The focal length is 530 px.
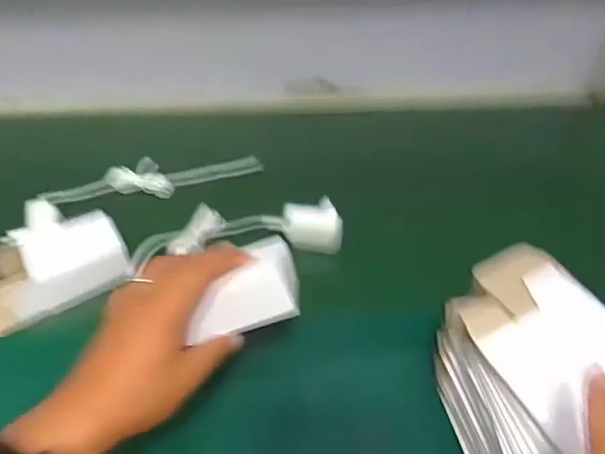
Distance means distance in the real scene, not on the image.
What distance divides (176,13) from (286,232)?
0.381 metres

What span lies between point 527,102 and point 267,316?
0.514m

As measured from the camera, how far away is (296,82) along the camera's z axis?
77.6cm

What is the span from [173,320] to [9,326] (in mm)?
259

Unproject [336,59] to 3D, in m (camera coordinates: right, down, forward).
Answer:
(0.049, -0.244, 0.777)

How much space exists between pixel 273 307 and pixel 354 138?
0.392 m

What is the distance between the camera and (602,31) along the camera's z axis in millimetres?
770

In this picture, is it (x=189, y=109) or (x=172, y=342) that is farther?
(x=189, y=109)

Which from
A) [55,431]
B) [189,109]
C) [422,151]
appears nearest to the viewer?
[55,431]

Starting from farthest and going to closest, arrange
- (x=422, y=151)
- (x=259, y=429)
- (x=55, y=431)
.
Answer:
(x=422, y=151), (x=259, y=429), (x=55, y=431)

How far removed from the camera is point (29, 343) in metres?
0.606

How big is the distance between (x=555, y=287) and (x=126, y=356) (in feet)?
1.059

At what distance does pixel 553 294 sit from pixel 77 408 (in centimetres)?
34.8

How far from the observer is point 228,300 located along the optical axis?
1.321 feet

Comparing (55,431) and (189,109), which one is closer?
(55,431)

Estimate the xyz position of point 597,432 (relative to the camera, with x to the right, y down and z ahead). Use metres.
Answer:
(0.164, 0.114, 0.293)

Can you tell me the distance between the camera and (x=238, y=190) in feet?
2.521

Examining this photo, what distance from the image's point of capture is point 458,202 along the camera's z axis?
0.644m

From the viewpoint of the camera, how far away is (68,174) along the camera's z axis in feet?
2.266

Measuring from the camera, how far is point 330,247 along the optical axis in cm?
59.9

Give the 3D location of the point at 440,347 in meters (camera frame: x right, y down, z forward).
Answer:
(0.118, 0.103, 0.453)

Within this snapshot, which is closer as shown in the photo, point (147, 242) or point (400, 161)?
point (147, 242)

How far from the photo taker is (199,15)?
756 mm
